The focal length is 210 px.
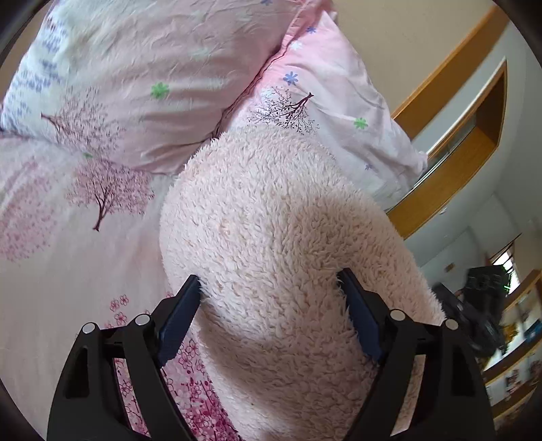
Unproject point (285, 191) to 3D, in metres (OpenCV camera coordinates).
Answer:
(0.009, -0.017, 0.120)

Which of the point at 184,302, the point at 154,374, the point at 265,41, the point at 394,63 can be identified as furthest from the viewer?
the point at 394,63

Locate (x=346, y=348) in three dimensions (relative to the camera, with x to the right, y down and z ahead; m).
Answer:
(0.036, 0.061, 0.082)

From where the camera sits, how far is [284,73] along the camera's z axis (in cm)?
25.6

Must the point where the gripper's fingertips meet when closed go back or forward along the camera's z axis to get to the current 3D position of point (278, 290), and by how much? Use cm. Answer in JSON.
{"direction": "back", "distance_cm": 3.4}

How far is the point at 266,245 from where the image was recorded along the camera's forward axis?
0.11 m

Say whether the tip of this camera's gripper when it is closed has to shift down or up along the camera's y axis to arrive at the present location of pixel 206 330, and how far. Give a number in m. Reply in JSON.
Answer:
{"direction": "down", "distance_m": 0.026}

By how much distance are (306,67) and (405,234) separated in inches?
66.92

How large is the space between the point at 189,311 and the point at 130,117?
0.746ft

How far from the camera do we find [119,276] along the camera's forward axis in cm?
15.3

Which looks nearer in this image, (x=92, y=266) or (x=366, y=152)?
(x=92, y=266)

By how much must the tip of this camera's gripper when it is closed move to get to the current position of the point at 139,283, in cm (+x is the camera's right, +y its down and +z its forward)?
(-12.3, 2.5, 3.3)

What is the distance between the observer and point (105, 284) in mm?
139

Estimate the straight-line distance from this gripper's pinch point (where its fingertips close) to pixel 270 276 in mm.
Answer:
31

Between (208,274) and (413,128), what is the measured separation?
72.8cm

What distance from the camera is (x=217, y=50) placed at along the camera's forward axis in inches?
7.71

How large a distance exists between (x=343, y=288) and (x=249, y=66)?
0.30 m

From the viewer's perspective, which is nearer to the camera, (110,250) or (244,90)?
(110,250)

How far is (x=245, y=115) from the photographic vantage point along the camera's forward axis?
0.29m

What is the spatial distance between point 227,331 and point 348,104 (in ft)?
1.05

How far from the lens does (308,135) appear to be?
31.1cm

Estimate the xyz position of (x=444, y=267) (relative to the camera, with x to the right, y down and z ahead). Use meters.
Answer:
(3.727, 1.009, 3.211)

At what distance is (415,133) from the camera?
0.54 m

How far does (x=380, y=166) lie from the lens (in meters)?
0.36

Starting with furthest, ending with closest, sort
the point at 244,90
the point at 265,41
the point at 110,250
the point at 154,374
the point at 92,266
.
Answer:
1. the point at 244,90
2. the point at 265,41
3. the point at 110,250
4. the point at 92,266
5. the point at 154,374

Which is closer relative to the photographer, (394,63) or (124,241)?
(124,241)

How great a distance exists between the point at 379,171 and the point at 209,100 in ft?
1.11
